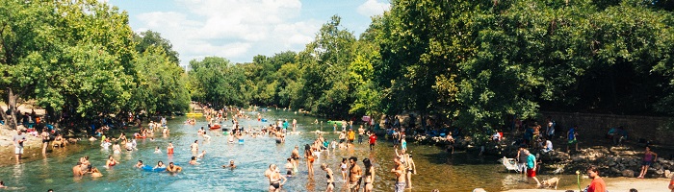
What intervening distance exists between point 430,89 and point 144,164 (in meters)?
22.5

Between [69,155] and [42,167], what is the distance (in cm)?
587

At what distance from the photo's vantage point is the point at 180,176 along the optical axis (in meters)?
29.2

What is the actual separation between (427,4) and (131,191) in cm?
2515

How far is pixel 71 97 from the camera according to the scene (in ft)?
150

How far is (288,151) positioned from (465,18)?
1714 cm

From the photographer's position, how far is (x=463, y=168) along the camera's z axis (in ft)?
98.2

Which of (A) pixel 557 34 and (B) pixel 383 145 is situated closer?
(A) pixel 557 34

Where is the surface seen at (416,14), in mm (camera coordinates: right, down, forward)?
(6443, -6599, 41250)

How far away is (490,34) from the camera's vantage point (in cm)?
3000

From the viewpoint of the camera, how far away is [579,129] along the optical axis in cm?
3722

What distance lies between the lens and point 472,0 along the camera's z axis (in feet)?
125

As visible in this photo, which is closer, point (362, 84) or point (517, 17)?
point (517, 17)

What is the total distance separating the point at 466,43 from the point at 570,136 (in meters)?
9.62

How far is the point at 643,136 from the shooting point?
32375mm

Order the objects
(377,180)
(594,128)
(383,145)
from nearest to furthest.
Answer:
(377,180) → (594,128) → (383,145)

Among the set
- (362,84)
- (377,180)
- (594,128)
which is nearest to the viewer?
(377,180)

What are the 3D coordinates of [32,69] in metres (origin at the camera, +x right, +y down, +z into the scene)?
(-23.61, -2.05, 39.41)

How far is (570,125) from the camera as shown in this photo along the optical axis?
1501 inches

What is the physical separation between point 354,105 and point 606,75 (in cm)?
3809

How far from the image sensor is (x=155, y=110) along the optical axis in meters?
76.2

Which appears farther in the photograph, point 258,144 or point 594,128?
point 258,144

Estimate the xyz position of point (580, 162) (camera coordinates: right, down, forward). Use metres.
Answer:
(13.59, 3.74, 28.42)
